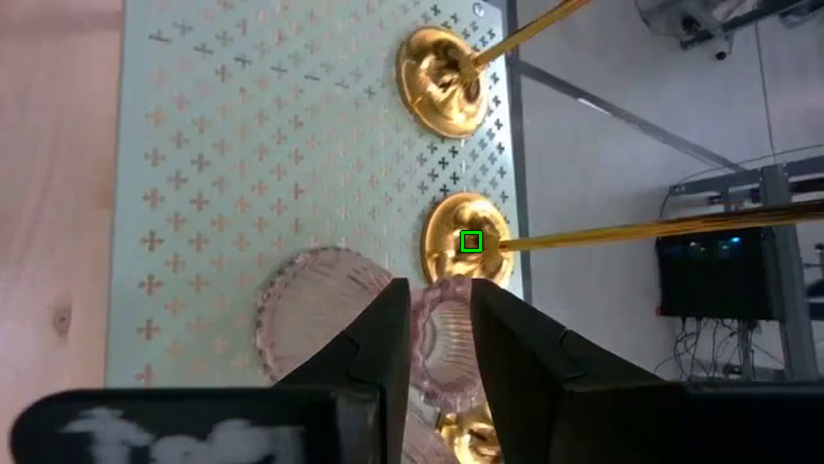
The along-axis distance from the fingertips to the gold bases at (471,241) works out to 12 cm.
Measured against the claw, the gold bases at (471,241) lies right.
